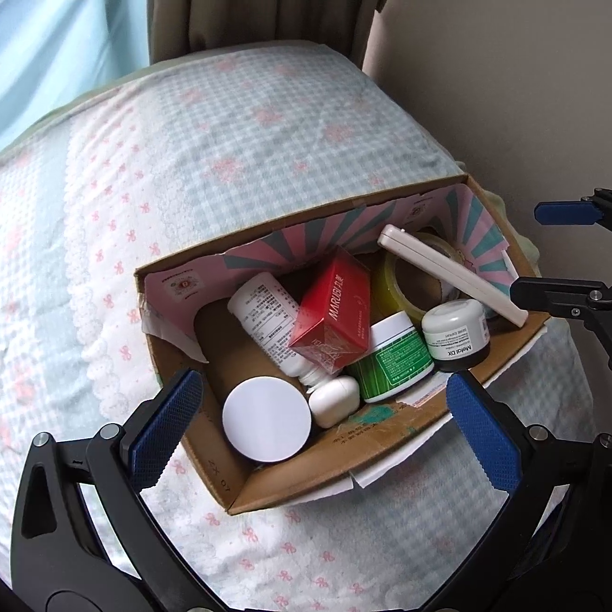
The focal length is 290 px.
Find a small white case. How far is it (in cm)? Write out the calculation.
Pixel: (333, 402)
Edges: (311, 412), (359, 389)
Size in the image = sqrt((359 - 311)^2 + (412 - 389)^2) = 53 px
Actual size: about 4.1 cm
Depth = focal length * actual size / size in the image = 290 * 4.1 / 53 = 22.4 cm
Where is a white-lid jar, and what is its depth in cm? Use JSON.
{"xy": [266, 418], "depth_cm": 19.9}
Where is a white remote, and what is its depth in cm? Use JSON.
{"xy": [452, 273], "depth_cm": 21.7}
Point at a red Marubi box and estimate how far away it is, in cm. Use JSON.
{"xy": [333, 315], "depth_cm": 19.0}
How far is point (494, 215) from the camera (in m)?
0.243
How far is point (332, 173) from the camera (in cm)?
34.8
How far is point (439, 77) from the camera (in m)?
0.500
